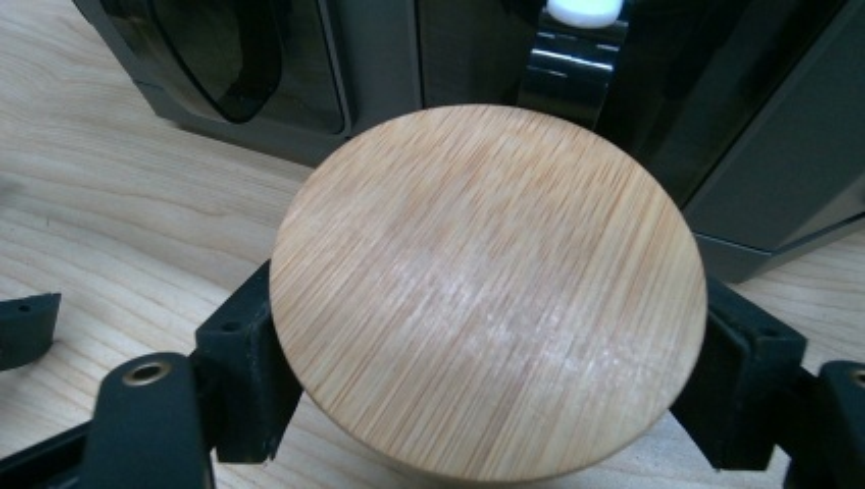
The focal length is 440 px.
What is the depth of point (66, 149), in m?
0.209
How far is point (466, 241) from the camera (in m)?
0.063
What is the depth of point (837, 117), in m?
0.094
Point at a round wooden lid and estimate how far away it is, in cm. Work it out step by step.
Location: (488, 286)
Edge pixels: (272, 294), (704, 294)
Apparent size = 704 - 272 = 432 px
Physical size ≈ 5.7 cm
Distance from the camera = focal length × physical size / apparent size = 440 × 5.7 / 432 = 5.8 cm
